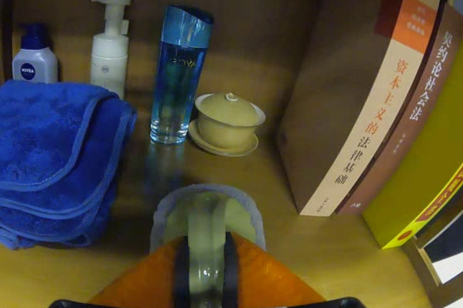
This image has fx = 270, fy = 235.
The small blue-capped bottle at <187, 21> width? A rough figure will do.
45 mm.

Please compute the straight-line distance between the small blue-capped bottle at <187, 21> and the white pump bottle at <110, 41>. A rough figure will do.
96 mm.

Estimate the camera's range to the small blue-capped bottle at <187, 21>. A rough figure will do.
242 mm.

